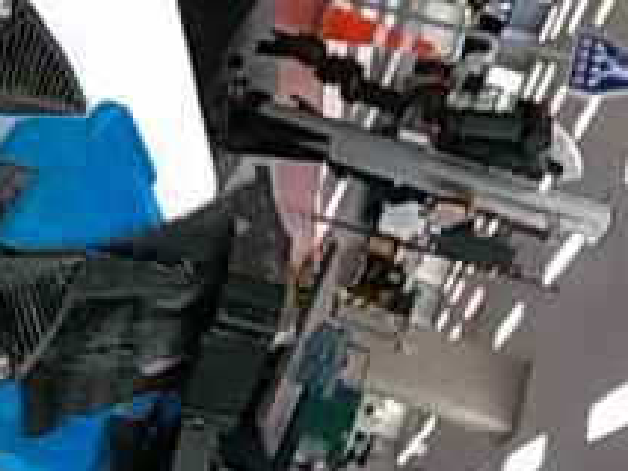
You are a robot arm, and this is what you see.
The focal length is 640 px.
Give me the direct distance from the point at [585, 442] to the point at [457, 383].
Options: 10.76 metres | 3.52 metres | 2.01 metres | 6.16 metres
-> 2.01 metres
Would you say the point at [268, 39] sits under 0.9 metres away from the camera?
Options: No | Yes
-> No
Need the closer of the point at [282, 365] and the point at [457, 383] to the camera.
Options: the point at [282, 365] | the point at [457, 383]
-> the point at [282, 365]
Now find how far the point at [173, 253] is from the point at [268, 39].
Options: 3.39 metres | 1.95 metres
-> 1.95 metres
If I'm looking through this camera, how far away is the point at [173, 253]?
Options: 2.54 metres | 0.26 metres | 0.55 metres | 1.18 metres
-> 0.26 metres
